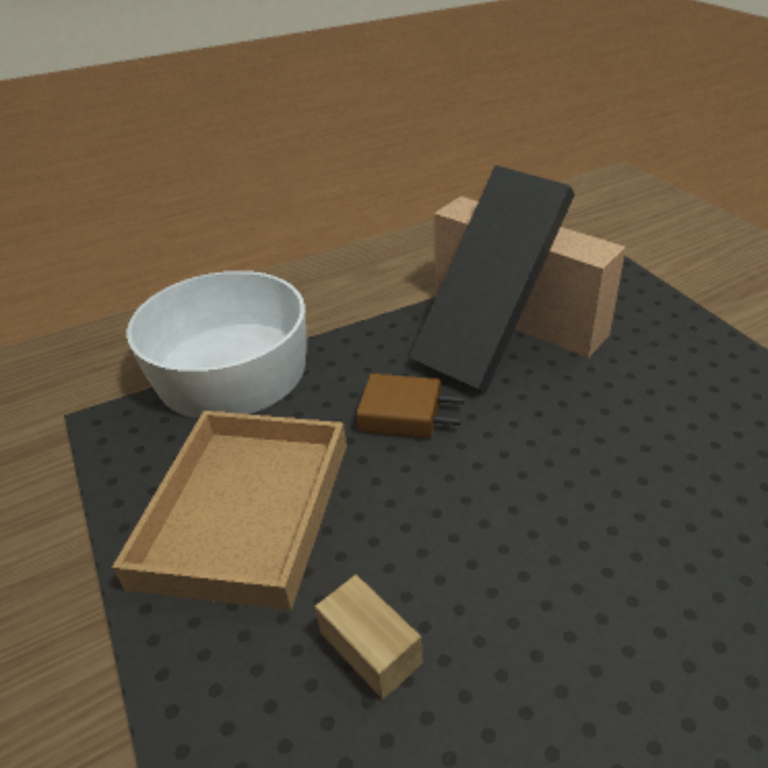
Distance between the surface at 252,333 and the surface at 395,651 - 0.277 metres
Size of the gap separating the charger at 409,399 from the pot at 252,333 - 0.048 metres
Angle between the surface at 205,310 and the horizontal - 82 deg
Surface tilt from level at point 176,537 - 0 deg
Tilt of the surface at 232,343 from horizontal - 0 deg
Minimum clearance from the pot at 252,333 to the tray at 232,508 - 0.009 metres
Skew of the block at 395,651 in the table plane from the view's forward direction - 38 deg
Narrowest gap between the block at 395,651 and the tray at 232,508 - 0.020 metres
